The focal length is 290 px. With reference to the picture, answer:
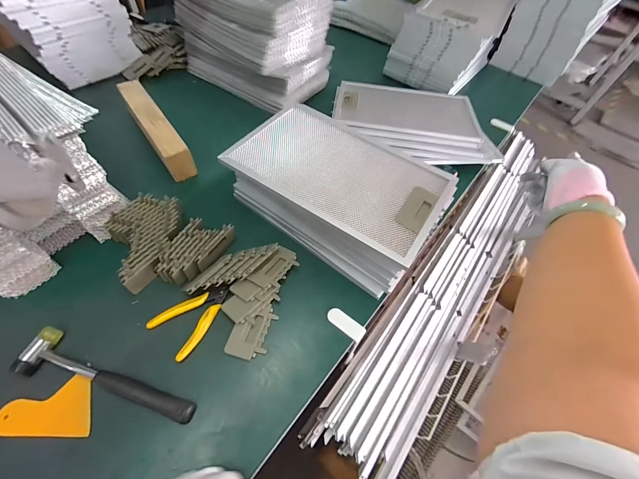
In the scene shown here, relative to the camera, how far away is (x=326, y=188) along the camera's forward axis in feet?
1.51

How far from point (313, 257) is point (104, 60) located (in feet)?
2.46

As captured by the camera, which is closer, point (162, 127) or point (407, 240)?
point (407, 240)

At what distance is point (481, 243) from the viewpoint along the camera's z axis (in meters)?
0.75

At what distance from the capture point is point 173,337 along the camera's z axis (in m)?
0.42

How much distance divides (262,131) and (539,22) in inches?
36.08

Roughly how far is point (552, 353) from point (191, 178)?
0.63 meters

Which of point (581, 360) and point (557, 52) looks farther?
point (557, 52)

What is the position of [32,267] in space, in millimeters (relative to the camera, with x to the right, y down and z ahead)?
(-420, 41, 424)

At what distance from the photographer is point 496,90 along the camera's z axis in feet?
3.27

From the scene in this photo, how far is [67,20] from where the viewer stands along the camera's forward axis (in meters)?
0.64

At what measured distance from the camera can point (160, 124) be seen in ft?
1.92

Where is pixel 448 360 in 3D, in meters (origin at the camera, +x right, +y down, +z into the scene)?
(0.268, 0.251, 0.602)

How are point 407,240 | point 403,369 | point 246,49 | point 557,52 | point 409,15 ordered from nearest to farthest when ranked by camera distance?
point 407,240, point 403,369, point 246,49, point 409,15, point 557,52

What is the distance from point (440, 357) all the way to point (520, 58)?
0.95 metres

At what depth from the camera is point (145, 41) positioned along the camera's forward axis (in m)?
0.80

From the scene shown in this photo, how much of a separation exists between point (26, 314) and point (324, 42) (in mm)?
797

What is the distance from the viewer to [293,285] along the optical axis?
1.591 feet

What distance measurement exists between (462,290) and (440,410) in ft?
0.88

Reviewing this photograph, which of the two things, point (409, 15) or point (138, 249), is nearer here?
point (138, 249)

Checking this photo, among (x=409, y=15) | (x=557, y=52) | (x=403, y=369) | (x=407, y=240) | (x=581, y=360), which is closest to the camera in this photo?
(x=581, y=360)

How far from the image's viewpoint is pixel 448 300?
2.128 ft

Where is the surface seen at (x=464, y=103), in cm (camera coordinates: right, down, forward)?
(37.1, -34.8, 74.4)
